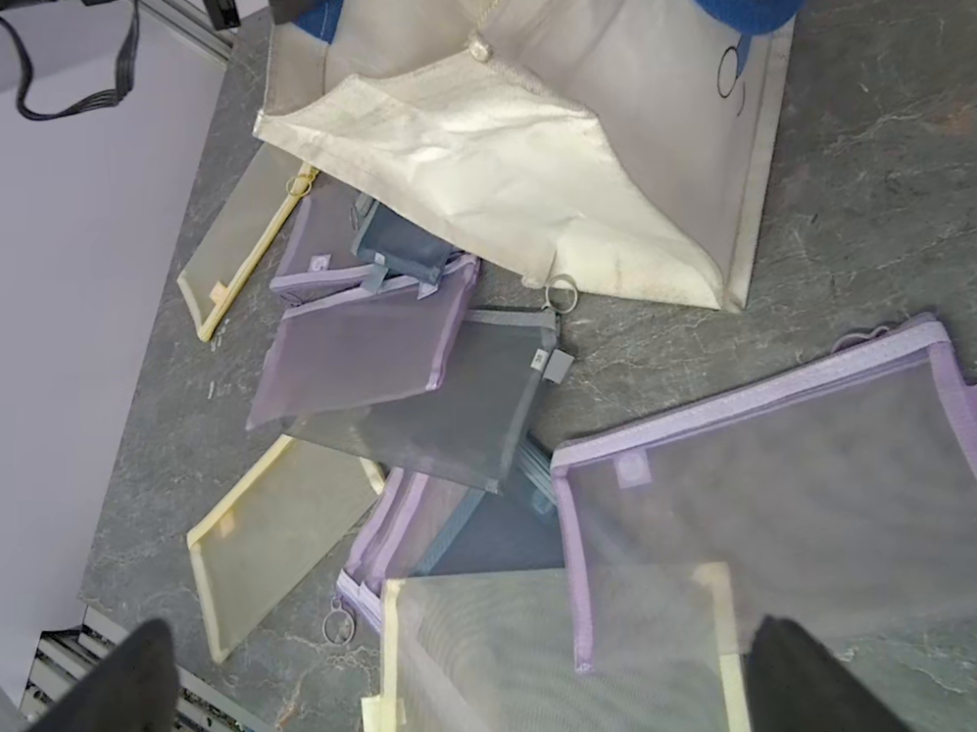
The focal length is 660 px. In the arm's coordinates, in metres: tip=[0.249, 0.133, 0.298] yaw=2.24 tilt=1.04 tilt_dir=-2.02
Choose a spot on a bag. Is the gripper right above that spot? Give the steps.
Bag: pixel (831, 477)
Spot straight below the gripper: (838, 628)
Offset right in the image ~ 0.011 m
Offset up in the image ~ 0.063 m
Image right, in the arm's axes = (cos(yaw), sin(yaw)) = (cos(2.24), sin(2.24)) = (-0.620, 0.784)
Image up, in the arm's axes = (-sin(yaw), cos(yaw)) = (-0.784, -0.620)
Move = offset right * image right + offset up * image up = 0.011 * (-0.620, 0.784) + 0.063 * (-0.784, -0.620) = (-0.056, -0.030) m
New position = tip + move = (0.249, 0.133) + (-0.056, -0.030) = (0.193, 0.103) m
Length of the move = sqrt((-0.056)**2 + (-0.030)**2) = 0.064 m
Lined up (within 0.02 m)? 0.064 >= 0.02, so no
